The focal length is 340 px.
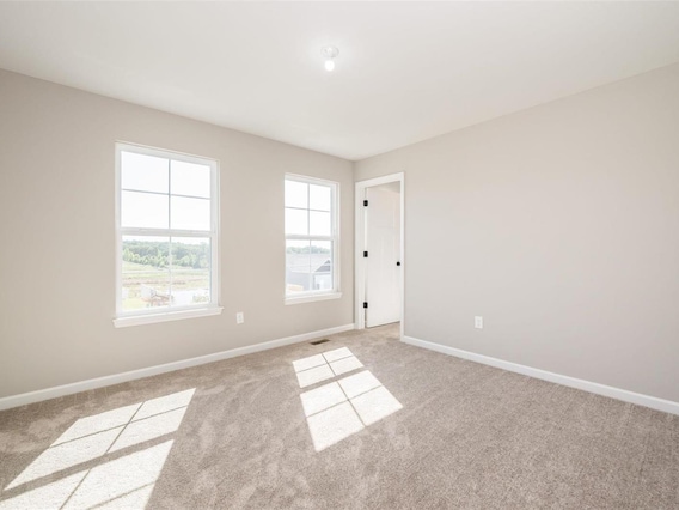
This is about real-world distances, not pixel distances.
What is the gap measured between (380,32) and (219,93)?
149 centimetres

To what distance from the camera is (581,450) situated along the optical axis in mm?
2042

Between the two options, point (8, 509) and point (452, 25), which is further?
point (452, 25)

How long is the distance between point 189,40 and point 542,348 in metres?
3.76

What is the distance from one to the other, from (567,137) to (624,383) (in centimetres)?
207

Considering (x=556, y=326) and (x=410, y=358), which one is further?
(x=410, y=358)

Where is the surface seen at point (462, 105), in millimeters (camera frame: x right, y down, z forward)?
(1127, -1373, 3161)

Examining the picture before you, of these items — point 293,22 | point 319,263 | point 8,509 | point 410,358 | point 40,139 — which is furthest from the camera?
point 319,263

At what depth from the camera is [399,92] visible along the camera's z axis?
2882mm

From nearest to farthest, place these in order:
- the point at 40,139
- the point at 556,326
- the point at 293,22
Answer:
1. the point at 293,22
2. the point at 40,139
3. the point at 556,326

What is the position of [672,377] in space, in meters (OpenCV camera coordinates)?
(2.41, 0.89, 2.53)

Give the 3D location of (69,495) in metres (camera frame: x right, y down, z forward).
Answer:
(-1.31, 1.17, 1.61)

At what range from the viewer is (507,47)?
7.46ft

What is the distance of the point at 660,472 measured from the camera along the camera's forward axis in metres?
1.86

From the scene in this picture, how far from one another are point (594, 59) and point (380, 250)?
10.8 feet

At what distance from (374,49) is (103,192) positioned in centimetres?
250

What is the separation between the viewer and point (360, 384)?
2973 mm

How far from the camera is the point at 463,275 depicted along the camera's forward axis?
3796 millimetres

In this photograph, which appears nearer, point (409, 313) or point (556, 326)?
point (556, 326)

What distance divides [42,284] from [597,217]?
4505 mm

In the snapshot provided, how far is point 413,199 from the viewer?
4.28m

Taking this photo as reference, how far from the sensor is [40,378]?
8.51 feet

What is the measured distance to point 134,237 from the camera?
3.10 metres
